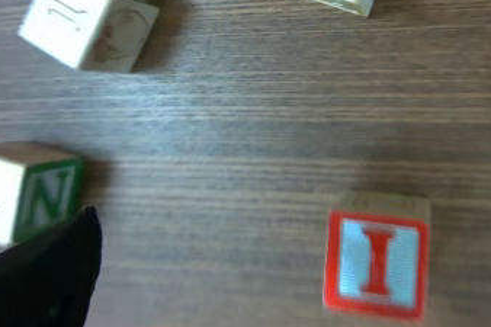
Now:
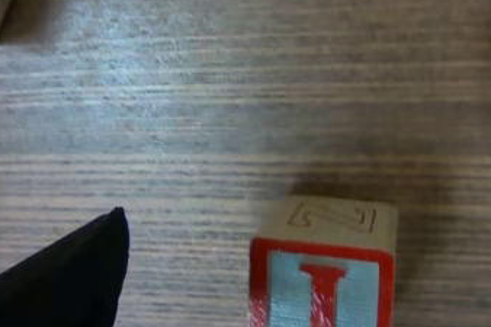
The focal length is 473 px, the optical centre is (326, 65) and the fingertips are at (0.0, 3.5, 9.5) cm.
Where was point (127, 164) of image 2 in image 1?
[226, 165]
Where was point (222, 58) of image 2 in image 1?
[301, 88]
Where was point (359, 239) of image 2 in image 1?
[403, 214]
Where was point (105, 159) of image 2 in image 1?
[209, 160]
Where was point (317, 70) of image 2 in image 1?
[371, 98]
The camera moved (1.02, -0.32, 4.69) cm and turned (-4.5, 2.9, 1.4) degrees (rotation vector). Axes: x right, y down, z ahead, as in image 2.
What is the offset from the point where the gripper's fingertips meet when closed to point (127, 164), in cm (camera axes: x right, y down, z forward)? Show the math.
In image 1: (226, 165)
Lens distortion: small
Corrected for the turn = (226, 165) rotated by (4.5, -2.9, -1.4) degrees = (204, 130)
Shift in x = 204 - 127 = 77 px
Pixels from centre = 204 - 326 = -122 px
Depth = (focal length * move right - pixels from centre * move ahead) / shift = (473 * 1.02 - (-122) * 4.69) / 77 = (482.46 - (-572.18)) / 77 = 1054.64 / 77 = 13.7 cm
Right of the camera = (x - centre x) * depth / focal length = (127 - 326) * 13.7 / 473 = -5.8 cm
Down from the camera = (y - centre y) * depth / focal length = (164 - 65) * 13.7 / 473 = 2.9 cm
From the fingertips = (right, down, depth) - fingertips = (-5.8, 2.9, 13.7) - (0.0, 3.5, 9.5) = (-5.8, -0.6, 4.2) cm
If I closed now, would that point be between the fingertips? no
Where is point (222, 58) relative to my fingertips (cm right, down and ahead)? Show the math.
In image 1: (301, 88)
Lens distortion: small
Corrected for the turn = (301, 88) rotated by (4.5, -2.9, -1.4) degrees = (277, 52)
Shift in x = 277 - 222 = 55 px
Pixels from centre = 277 - 326 = -49 px
Depth = (focal length * move right - pixels from centre * move ahead) / shift = (473 * 1.02 - (-49) * 4.69) / 55 = (482.46 - (-229.81)) / 55 = 712.27 / 55 = 13.0 cm
Right of the camera = (x - centre x) * depth / focal length = (222 - 326) * 13.0 / 473 = -2.9 cm
Down from the camera = (y - centre y) * depth / focal length = (58 - 65) * 13.0 / 473 = -0.2 cm
From the fingertips = (right, down, depth) - fingertips = (-2.9, -0.2, 13.0) - (0.0, 3.5, 9.5) = (-2.9, -3.7, 3.5) cm
If I closed now, would that point be between the fingertips? no
